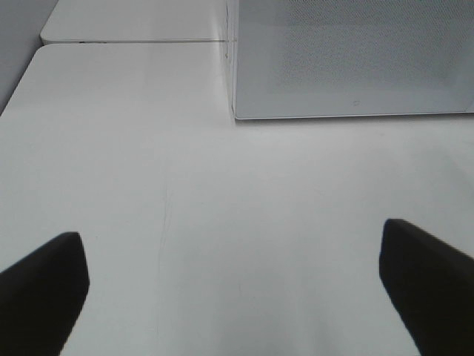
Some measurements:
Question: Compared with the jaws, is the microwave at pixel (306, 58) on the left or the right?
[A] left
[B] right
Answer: B

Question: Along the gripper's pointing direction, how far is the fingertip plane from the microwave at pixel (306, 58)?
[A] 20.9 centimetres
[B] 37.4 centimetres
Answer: B

